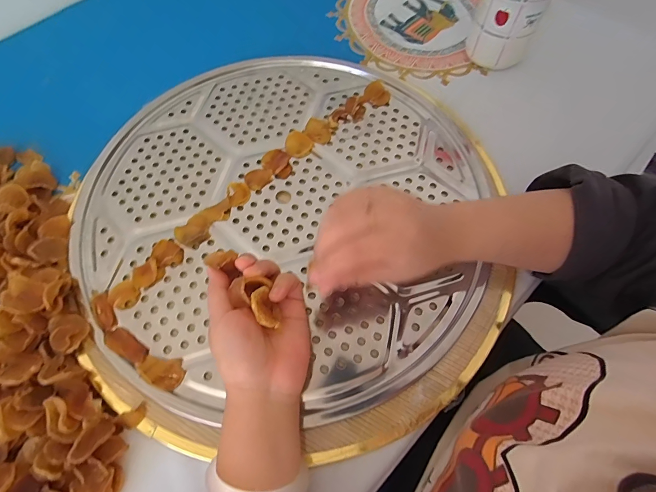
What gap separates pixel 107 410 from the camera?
12.24 inches

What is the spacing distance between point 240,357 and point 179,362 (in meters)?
0.103

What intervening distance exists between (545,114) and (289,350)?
0.881 metres

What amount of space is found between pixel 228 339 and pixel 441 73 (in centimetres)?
46.1

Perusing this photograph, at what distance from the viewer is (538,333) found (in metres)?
0.534

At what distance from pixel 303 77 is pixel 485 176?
0.276 metres

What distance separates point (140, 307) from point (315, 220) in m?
0.198

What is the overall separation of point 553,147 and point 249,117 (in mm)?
864

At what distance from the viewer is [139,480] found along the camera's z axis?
0.296 metres

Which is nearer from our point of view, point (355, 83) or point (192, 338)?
point (192, 338)

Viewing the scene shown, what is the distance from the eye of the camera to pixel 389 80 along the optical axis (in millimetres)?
474

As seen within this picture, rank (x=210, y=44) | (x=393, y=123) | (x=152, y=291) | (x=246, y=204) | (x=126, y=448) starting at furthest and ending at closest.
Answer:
(x=210, y=44), (x=393, y=123), (x=246, y=204), (x=152, y=291), (x=126, y=448)

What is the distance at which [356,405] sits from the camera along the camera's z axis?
1.031ft

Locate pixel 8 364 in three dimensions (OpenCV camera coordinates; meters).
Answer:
(-0.275, 0.102, 0.301)

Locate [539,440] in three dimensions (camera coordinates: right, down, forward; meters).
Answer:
(0.136, 0.125, 0.224)

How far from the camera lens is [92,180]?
0.414 m

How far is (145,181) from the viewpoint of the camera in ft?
1.341

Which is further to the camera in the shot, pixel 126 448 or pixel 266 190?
pixel 266 190

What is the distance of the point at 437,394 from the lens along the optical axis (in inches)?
12.48

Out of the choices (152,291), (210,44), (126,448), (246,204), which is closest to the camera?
(126,448)

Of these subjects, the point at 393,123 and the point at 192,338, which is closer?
the point at 192,338

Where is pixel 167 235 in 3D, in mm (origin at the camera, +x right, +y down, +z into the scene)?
(-174, -11, 379)

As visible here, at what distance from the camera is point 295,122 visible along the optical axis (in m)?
0.446
